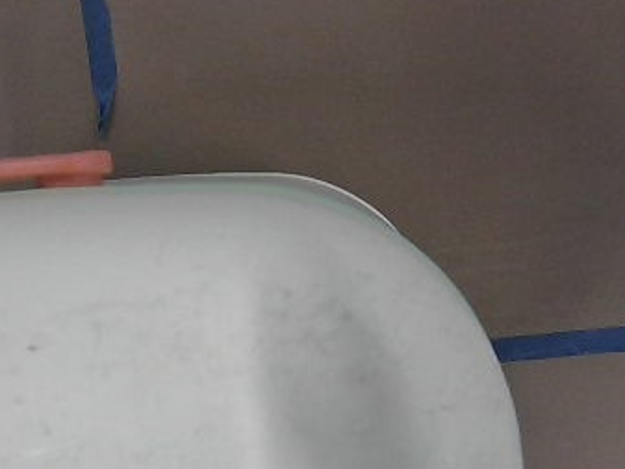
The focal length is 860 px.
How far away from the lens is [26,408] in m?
0.151

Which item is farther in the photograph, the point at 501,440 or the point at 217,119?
the point at 217,119

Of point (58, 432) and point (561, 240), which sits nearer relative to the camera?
point (58, 432)

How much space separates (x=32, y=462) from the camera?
151mm

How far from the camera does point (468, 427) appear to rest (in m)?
0.154

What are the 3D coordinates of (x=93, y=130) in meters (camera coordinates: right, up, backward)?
(-0.083, 0.039, -0.326)

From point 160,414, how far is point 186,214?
0.120 feet

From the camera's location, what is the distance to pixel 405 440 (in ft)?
0.496

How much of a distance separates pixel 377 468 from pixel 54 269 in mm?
68

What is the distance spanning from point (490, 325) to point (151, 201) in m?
0.199

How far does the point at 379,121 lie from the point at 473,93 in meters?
0.036

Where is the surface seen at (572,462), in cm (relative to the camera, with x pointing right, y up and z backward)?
(10.3, -9.1, -33.6)

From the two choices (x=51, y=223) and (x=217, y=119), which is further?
(x=217, y=119)

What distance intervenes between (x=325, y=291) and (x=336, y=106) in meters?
0.181

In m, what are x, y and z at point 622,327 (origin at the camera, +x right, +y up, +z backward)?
(0.119, -0.036, -0.329)

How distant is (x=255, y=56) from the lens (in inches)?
12.63

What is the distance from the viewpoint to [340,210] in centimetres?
16.6

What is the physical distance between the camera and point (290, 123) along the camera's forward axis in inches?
12.73

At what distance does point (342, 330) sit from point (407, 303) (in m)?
0.014

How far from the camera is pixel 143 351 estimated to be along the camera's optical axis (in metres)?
0.150

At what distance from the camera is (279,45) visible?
32.0 centimetres
